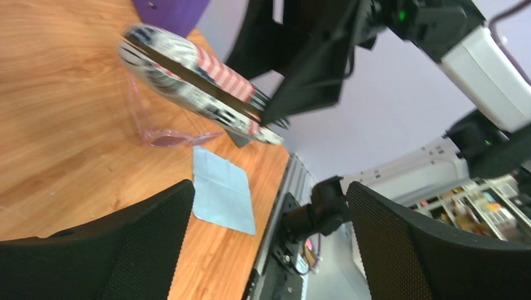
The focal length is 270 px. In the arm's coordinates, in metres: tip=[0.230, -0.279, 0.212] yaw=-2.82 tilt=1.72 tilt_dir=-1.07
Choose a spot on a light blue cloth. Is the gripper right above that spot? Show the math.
Light blue cloth: pixel (221, 201)
Where the gripper would land: (87, 294)
Offset right in the picture ≈ 0.118 m
Offset up in the picture ≈ 0.194 m
Picture right, in the arm's axes = (cos(yaw), sin(yaw)) = (cos(-2.82), sin(-2.82)) = (-0.949, -0.316)
Picture up, in the arm's axes = (-sin(yaw), cos(yaw)) = (0.316, -0.949)
Move = offset right × picture right + offset up × picture up = 0.118 × (-0.949, -0.316) + 0.194 × (0.316, -0.949) = (-0.051, -0.221) m
New position = tip + move = (0.230, -0.279) + (-0.051, -0.221) = (0.179, -0.500) m
Length of the move = √((-0.051)² + (-0.221)²) = 0.227 m
Lined up (within 0.02 m)? 0.227 ≥ 0.02, so no
